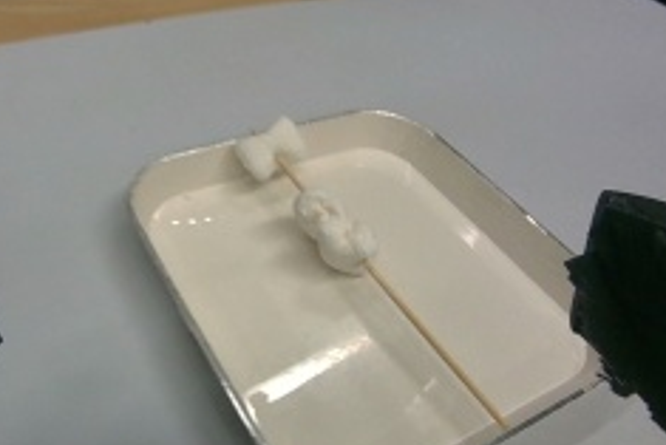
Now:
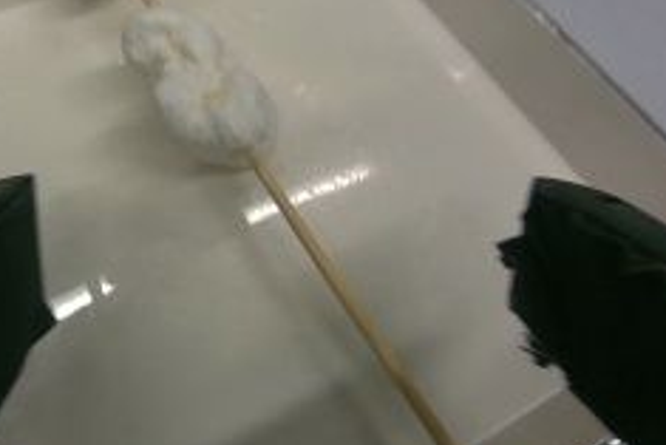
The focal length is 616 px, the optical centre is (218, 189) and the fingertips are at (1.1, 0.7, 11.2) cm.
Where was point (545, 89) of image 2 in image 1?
[518, 241]
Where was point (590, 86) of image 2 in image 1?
[541, 237]
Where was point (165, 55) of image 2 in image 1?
[321, 212]
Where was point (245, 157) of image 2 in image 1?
[362, 266]
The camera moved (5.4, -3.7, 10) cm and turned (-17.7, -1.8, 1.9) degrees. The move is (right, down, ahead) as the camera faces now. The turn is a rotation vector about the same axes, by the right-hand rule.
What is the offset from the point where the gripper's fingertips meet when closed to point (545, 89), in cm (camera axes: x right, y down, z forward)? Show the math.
In image 1: (518, 241)
Lens distortion: small
Without the rotation = (518, 241) rotated by (17.7, 1.8, -1.9) degrees = (549, 37)
Parallax in y = 37 - 89 = -52 px
Pixels from centre = 37 - 189 = -152 px
Depth = (focal length × move down - pixels from centre × move ahead) / parallax = (616 × (-3.7) - (-152) × 10) / (-52) = (-2279.2 - (-1520)) / (-52) = -759.2 / (-52) = 14.6 cm
Right of the camera = (x - centre x) × depth / focal length = (545 - 218) × 14.6 / 616 = 7.8 cm
Down from the camera = (y - centre y) × depth / focal length = (89 - 189) × 14.6 / 616 = -2.4 cm
Offset = (right, down, depth) - fingertips = (7.8, -2.4, 14.6) - (1.1, 0.7, 11.2) = (6.7, -3.1, 3.4) cm
If I closed now, would that point be between the fingertips? no
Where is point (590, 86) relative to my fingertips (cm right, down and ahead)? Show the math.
In image 1: (541, 237)
Lens distortion: small
Without the rotation = (541, 237) rotated by (17.7, 1.8, -1.9) degrees = (574, 31)
Parallax in y = 31 - 86 = -55 px
Pixels from centre = 31 - 189 = -158 px
Depth = (focal length × move down - pixels from centre × move ahead) / parallax = (616 × (-3.7) - (-158) × 10) / (-55) = (-2279.2 - (-1580)) / (-55) = -699.2 / (-55) = 12.7 cm
Right of the camera = (x - centre x) × depth / focal length = (590 - 218) × 12.7 / 616 = 7.7 cm
Down from the camera = (y - centre y) × depth / focal length = (86 - 189) × 12.7 / 616 = -2.1 cm
Offset = (right, down, depth) - fingertips = (7.7, -2.1, 12.7) - (1.1, 0.7, 11.2) = (6.6, -2.8, 1.5) cm
If I closed now, would that point be between the fingertips? no
